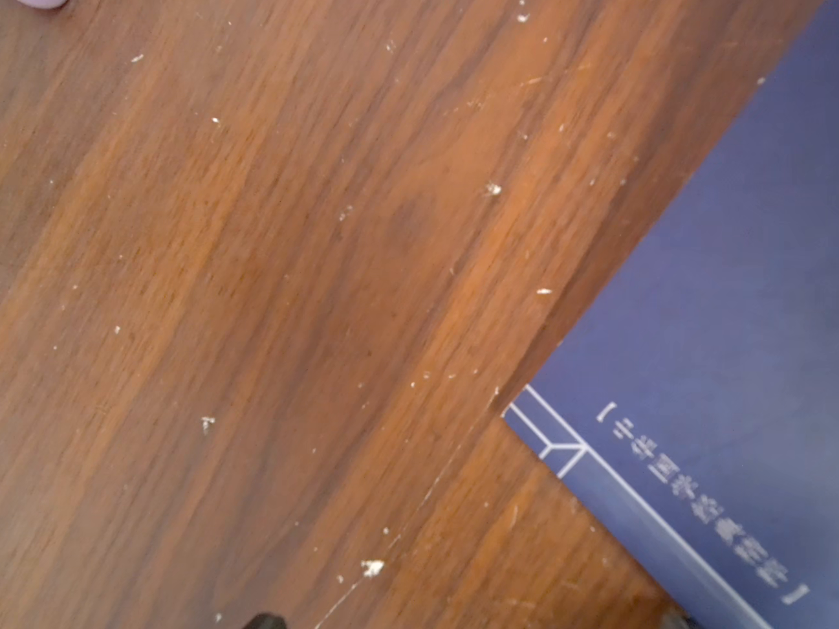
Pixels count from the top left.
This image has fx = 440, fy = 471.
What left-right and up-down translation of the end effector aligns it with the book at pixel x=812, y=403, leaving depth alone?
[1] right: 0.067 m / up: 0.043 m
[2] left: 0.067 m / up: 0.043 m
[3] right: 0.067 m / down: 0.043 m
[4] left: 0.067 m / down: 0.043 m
1

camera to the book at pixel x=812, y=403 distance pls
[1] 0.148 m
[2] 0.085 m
2

